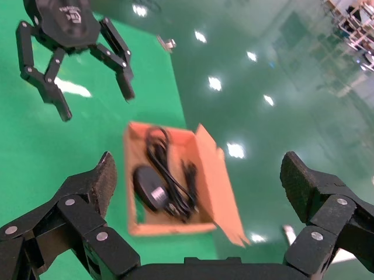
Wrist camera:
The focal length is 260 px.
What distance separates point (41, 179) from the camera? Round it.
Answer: about 47 cm
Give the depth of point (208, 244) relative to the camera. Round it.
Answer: about 58 cm
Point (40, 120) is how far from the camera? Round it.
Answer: about 53 cm
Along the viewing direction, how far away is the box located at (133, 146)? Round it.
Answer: about 62 cm
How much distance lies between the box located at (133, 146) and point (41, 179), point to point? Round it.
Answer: about 21 cm
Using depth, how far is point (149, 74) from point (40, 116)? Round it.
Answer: about 37 cm
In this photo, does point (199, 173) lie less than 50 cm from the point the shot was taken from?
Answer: no
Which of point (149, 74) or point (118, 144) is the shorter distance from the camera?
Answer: point (118, 144)
